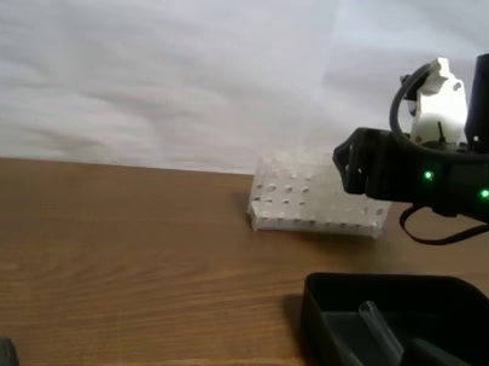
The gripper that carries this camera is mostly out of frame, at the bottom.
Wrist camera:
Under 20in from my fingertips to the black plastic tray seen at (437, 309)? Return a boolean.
true

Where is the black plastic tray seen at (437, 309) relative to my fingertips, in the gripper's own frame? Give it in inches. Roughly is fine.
Measured from the fingertips in the end effector's frame, the black plastic tray seen at (437, 309) lies 9in right, 7in down and 10in forward.

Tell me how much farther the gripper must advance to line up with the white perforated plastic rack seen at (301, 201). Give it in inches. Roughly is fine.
That'd be 15in.

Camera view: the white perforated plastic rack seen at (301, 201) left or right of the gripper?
For the white perforated plastic rack seen at (301, 201), it's right.

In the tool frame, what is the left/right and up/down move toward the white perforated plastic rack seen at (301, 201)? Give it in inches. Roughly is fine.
In the end effector's frame, pointing the fingers straight at the white perforated plastic rack seen at (301, 201) calls for a shift of 4in right and 5in down.

